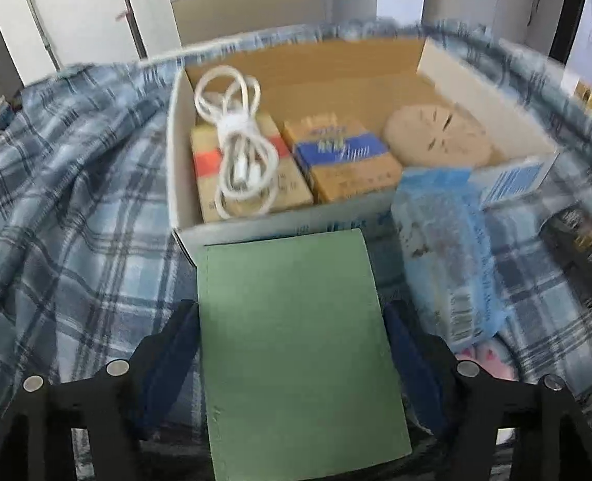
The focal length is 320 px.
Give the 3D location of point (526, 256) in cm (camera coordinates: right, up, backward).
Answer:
(14.3, -1.2, -16.0)

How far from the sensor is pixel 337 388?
4.00 inches

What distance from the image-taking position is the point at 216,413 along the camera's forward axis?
9.6cm

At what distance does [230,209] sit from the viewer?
0.153 metres

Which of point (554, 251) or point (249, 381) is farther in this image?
point (554, 251)

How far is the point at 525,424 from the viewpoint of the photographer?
2.28 inches

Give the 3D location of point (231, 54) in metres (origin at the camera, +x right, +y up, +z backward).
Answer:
(-0.054, 0.157, -0.233)

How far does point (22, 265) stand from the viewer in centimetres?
15.4

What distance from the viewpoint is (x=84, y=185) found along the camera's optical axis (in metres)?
0.195

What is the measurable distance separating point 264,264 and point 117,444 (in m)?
0.089

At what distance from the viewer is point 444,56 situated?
239 millimetres

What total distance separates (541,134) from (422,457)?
0.694 ft

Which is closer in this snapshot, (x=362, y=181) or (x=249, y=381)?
(x=249, y=381)

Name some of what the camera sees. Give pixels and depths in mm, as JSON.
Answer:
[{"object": "box", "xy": [241, 229], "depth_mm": 133}]

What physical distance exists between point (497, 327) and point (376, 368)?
0.064 m

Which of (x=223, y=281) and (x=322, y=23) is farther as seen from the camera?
(x=322, y=23)

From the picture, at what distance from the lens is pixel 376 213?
148 millimetres

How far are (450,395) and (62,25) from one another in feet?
5.760
